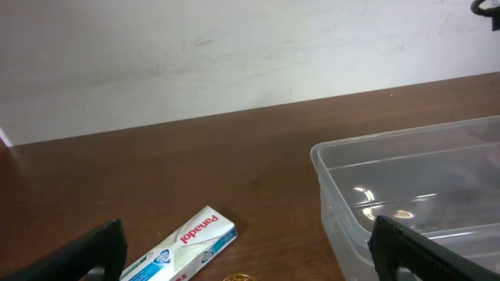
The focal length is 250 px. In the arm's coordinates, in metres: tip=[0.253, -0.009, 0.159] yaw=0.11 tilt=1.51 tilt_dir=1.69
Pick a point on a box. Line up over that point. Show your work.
Box: at (184, 252)
Spot straight below the gripper: below the picture
Offset right in the picture ≈ -0.085 m
Offset up in the picture ≈ 0.099 m
Picture right, in the arm's axes = (cos(yaw), sin(yaw)) = (cos(0.11), sin(0.11)) = (0.994, 0.110)
Picture up, in the arm's axes = (-sin(yaw), cos(yaw)) = (-0.110, 0.994)
Move = offset right × picture right + offset up × picture up = -0.085 × (0.994, 0.110) + 0.099 × (-0.110, 0.994) = (-0.095, 0.089) m
Goal = tip + move = (0.253, -0.009) + (-0.095, 0.089) = (0.158, 0.080) m
Distance to move = √((-0.095)² + 0.089²) = 0.130 m
Lined up already (within 0.02 m)? 0.130 ≥ 0.02, so no
